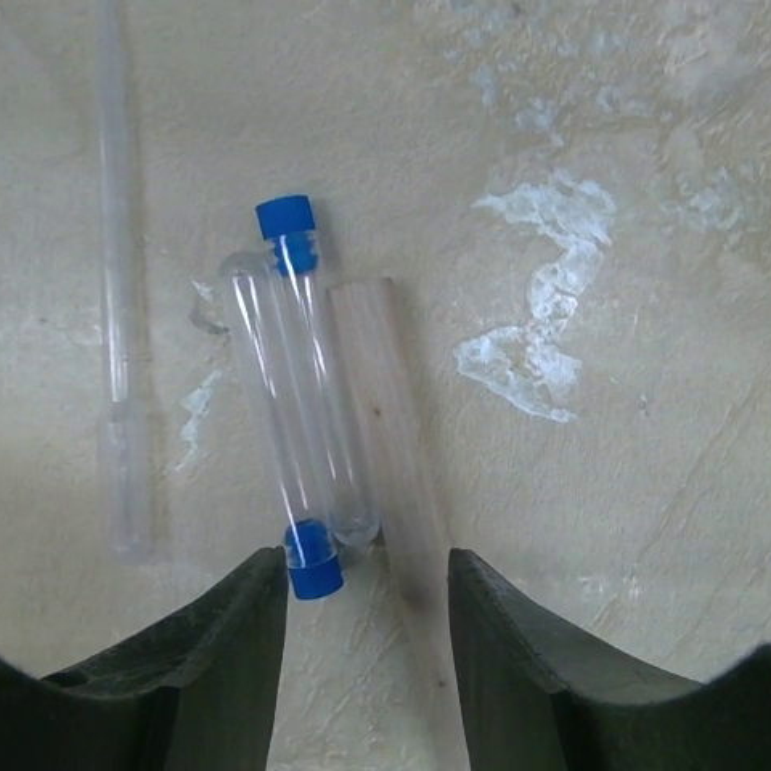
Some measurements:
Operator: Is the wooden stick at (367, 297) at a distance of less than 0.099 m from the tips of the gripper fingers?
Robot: Yes
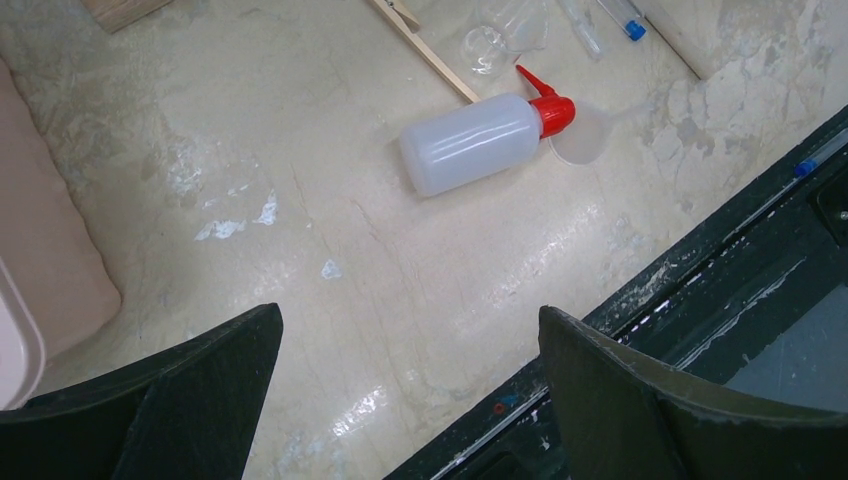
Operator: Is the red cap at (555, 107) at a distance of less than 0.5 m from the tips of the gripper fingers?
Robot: Yes
